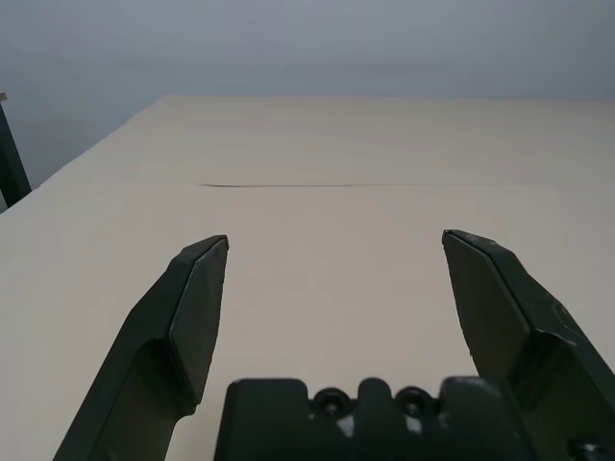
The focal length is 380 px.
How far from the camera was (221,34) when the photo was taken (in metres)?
0.760

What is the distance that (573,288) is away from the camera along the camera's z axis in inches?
10.90

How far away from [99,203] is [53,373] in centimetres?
21.9

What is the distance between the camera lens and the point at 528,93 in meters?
0.853

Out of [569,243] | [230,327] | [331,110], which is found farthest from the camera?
[331,110]

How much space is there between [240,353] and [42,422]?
0.311ft

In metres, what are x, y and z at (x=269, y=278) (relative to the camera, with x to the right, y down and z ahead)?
(-0.026, 0.035, 0.277)

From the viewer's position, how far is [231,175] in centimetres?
45.0

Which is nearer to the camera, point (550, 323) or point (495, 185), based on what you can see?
point (550, 323)

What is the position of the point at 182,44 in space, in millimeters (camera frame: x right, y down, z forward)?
(-251, -378, 773)

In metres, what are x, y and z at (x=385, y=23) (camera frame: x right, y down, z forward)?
(0.159, -0.410, 0.752)

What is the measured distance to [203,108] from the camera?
748mm

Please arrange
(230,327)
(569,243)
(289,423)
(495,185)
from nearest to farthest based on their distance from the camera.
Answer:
(289,423), (230,327), (569,243), (495,185)

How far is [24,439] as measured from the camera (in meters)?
0.166

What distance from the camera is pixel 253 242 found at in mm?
320

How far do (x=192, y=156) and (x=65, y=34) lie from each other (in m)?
0.526

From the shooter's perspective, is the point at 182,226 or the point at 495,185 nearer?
the point at 182,226

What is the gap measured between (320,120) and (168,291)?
2.052 feet

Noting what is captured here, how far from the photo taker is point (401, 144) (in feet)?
1.866

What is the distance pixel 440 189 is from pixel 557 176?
0.171 metres

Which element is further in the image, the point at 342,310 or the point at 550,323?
the point at 342,310

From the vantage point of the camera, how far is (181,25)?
2.473 feet

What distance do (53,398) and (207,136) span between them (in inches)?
17.94
